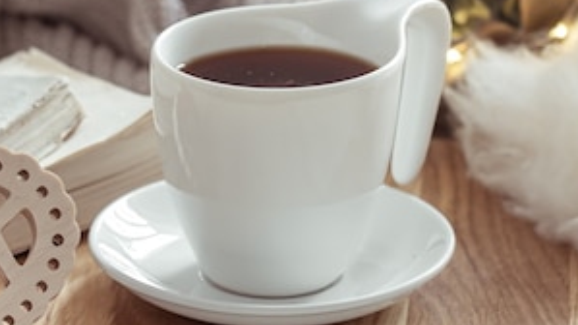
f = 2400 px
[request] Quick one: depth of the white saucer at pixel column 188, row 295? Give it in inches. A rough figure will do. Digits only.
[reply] 38
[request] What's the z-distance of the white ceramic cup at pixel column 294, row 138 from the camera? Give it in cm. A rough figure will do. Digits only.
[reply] 92
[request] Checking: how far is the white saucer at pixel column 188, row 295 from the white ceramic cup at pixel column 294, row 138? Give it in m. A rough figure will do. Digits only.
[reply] 0.09
